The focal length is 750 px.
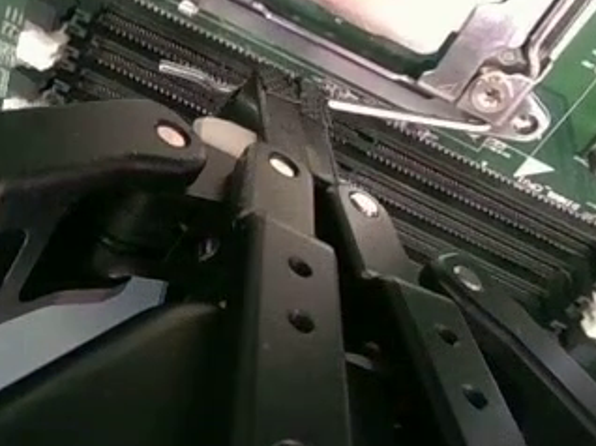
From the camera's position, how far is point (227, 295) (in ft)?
0.293

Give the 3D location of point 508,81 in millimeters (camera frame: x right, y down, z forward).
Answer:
(44, -30, 159)

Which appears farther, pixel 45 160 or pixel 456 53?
pixel 456 53

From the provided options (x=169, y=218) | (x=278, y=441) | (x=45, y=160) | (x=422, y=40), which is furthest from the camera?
(x=422, y=40)

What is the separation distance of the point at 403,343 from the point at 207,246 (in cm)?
3.2

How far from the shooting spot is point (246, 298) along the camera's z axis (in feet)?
0.272

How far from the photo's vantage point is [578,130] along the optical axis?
0.560 ft

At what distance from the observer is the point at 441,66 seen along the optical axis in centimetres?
15.9

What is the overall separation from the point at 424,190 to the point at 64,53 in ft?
0.300

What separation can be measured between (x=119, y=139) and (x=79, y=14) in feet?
0.229

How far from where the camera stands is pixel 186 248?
111mm

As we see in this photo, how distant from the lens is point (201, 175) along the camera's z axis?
11.2 centimetres

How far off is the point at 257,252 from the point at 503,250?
0.380ft

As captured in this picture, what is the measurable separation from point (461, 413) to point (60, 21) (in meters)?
0.119

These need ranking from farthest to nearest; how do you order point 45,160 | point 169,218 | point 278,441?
point 169,218, point 45,160, point 278,441

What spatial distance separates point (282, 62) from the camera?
17.2 cm

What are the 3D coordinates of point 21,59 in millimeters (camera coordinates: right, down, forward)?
(-63, -37, 162)

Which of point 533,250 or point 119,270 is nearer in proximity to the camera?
point 119,270

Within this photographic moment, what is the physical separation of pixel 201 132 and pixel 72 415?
65 mm

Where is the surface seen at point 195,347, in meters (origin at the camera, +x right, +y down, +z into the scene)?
(-0.011, 0.013, 0.082)

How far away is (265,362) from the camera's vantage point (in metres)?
0.074

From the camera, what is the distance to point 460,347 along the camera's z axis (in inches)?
3.78
